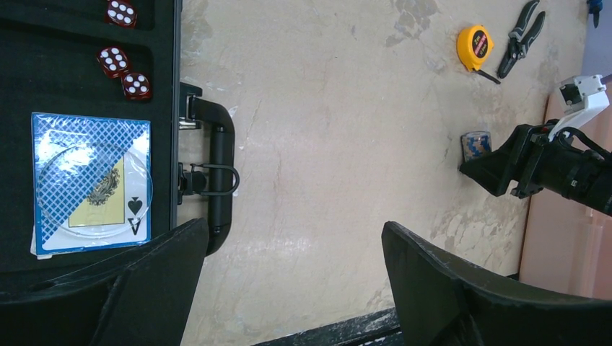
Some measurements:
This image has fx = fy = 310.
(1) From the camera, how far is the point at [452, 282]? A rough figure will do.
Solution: I'd estimate 3 inches.
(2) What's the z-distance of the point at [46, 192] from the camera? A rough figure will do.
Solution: Close to 7 inches.
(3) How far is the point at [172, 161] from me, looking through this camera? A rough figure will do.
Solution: Roughly 9 inches.
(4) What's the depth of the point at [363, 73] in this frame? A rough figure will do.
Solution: It's 15 inches away.
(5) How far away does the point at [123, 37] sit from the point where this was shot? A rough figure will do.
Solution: Close to 8 inches.
